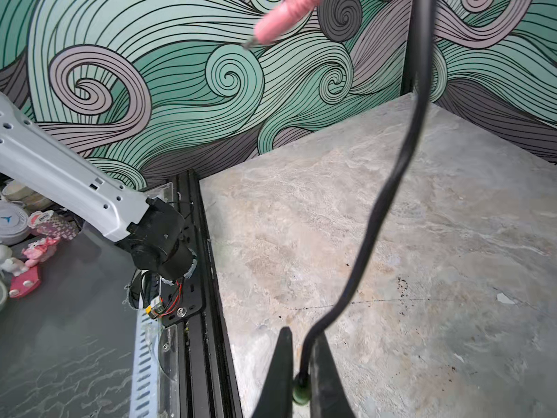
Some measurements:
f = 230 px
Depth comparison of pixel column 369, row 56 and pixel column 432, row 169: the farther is pixel column 369, row 56.
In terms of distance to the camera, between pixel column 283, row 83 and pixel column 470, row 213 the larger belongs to pixel column 283, row 83.
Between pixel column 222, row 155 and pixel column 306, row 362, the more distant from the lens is pixel column 222, row 155.
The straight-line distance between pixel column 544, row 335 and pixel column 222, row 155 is 74.1 cm.
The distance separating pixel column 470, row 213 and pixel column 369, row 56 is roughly 50.5 cm.
